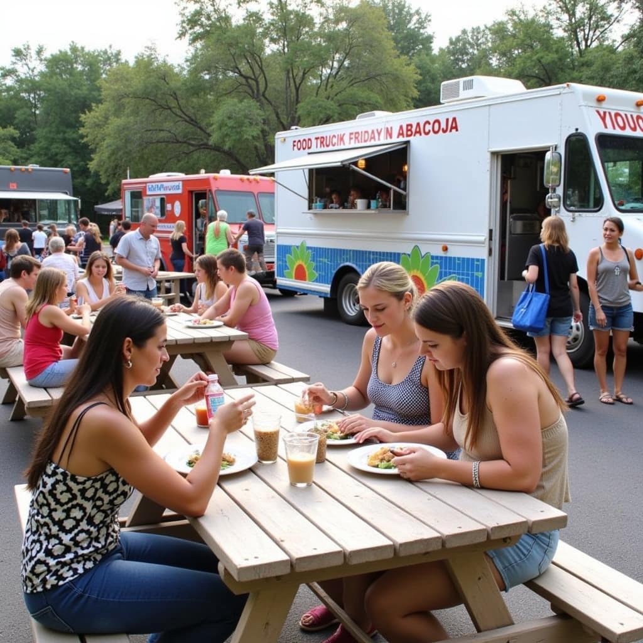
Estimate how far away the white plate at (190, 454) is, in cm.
278.3
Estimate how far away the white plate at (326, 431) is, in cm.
296.5
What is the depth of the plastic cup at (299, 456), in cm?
253.1
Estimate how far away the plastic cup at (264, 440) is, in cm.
281.8
